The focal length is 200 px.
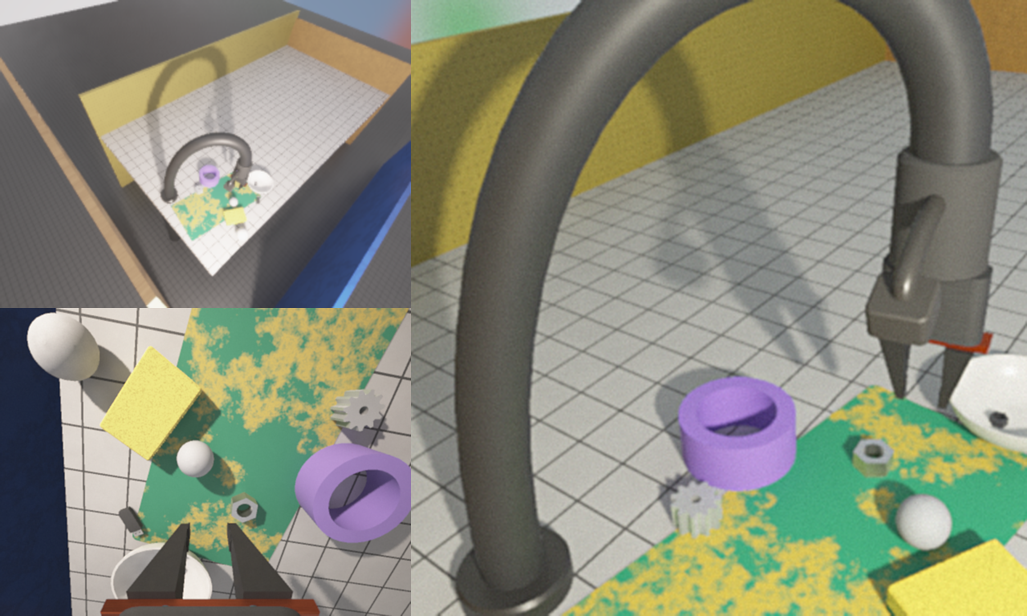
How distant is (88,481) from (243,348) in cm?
25.4

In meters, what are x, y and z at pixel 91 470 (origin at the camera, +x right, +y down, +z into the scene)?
(-0.150, 0.011, 0.264)

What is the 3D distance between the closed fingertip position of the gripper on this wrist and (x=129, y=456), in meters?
0.16

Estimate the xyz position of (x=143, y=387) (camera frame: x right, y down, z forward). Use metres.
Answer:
(-0.064, -0.077, 0.206)

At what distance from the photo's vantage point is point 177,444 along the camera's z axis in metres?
0.25

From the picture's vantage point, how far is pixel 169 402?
210 mm

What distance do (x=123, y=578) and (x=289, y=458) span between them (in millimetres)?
287

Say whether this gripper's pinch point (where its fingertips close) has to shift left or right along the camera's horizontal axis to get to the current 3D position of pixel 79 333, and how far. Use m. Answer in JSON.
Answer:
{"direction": "left", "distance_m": 0.114}

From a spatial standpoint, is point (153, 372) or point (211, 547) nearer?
point (153, 372)

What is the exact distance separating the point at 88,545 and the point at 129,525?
0.278 ft

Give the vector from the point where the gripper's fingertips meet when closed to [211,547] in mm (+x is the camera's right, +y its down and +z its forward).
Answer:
(7, 82, 160)

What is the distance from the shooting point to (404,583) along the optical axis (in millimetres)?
320

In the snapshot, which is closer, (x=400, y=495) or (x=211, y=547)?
(x=400, y=495)

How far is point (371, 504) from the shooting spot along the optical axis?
0.819 feet

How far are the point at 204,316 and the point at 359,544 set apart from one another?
0.37 metres

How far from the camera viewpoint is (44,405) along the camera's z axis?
2.106 feet

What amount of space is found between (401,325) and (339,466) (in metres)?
0.16

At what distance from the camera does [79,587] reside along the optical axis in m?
0.33

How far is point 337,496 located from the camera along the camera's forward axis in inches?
10.70

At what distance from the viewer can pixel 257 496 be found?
0.27 metres

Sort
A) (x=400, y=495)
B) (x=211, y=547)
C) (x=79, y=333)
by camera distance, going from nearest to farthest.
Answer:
(x=79, y=333)
(x=400, y=495)
(x=211, y=547)

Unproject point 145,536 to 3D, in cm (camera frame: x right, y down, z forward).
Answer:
(-8.8, 11.0, 29.5)

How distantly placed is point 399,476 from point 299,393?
0.442 ft

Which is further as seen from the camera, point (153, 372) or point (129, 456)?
point (129, 456)

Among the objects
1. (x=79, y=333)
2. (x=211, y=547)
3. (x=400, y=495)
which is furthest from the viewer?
(x=211, y=547)

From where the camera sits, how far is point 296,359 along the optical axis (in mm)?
219

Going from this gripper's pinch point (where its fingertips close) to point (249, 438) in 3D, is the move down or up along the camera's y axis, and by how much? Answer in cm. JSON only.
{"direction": "up", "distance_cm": 7.6}
